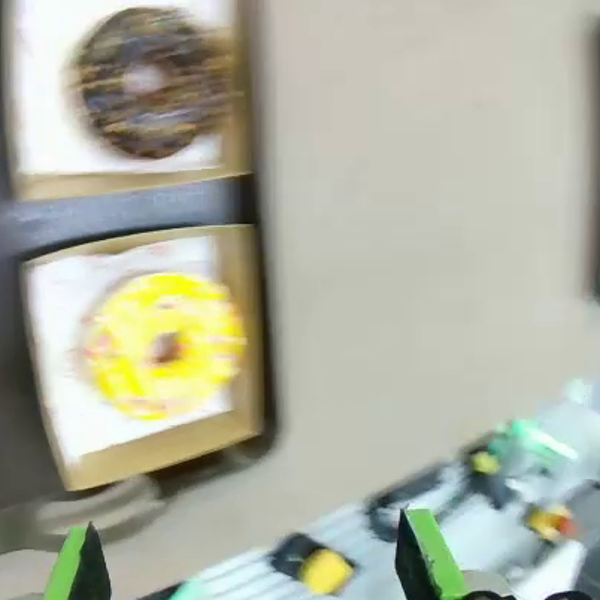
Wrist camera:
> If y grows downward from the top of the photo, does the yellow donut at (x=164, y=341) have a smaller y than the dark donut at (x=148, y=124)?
no
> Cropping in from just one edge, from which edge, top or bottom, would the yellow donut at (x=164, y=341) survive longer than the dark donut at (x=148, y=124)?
top
